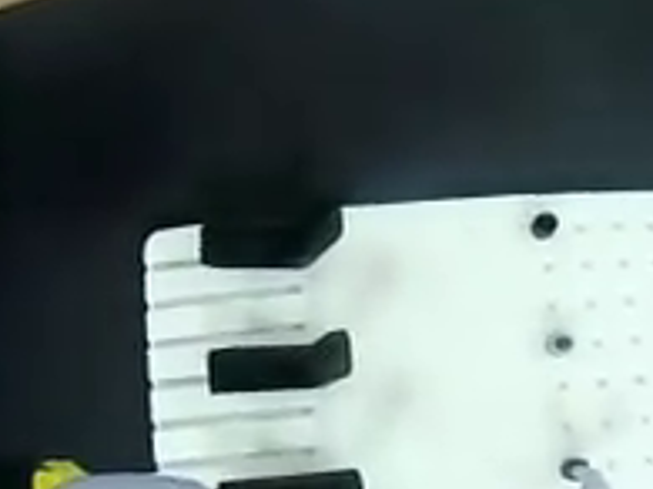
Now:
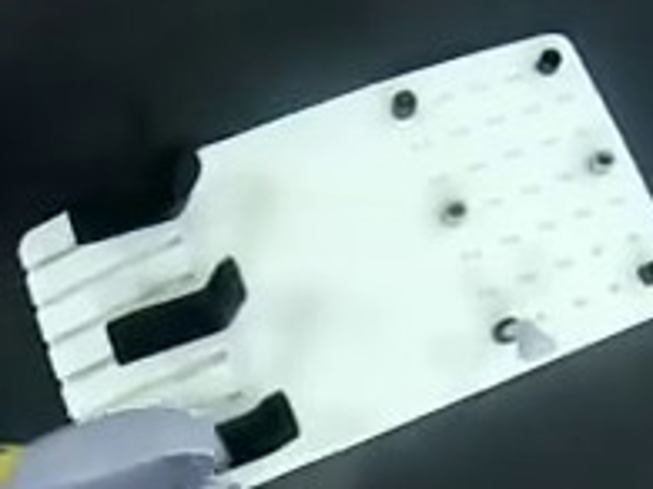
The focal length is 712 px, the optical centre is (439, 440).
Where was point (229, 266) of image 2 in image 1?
[341, 336]
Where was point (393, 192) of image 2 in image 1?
[510, 306]
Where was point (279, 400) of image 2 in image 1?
[351, 475]
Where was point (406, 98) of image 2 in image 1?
[548, 220]
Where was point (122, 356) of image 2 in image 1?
[215, 383]
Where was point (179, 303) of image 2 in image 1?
[282, 351]
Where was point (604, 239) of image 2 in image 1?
out of view
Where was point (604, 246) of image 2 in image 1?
out of view
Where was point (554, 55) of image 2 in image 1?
out of view
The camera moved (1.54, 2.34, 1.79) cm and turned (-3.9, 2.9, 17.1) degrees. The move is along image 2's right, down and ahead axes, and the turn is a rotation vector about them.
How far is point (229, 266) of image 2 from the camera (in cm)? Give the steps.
Same point in image 1: (341, 336)
Lens distortion: too large to triangulate
Estimated depth ≈ 26.8 cm
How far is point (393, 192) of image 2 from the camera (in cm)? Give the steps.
Same point in image 1: (510, 306)
Lens distortion: too large to triangulate
Estimated depth ≈ 31.5 cm
